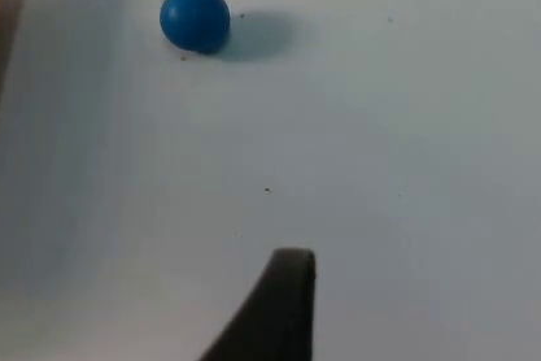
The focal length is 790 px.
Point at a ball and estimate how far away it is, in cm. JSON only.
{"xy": [193, 17], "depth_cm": 48.0}
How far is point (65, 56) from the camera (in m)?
0.527
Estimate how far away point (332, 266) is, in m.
0.409
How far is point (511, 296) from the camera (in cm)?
38.7
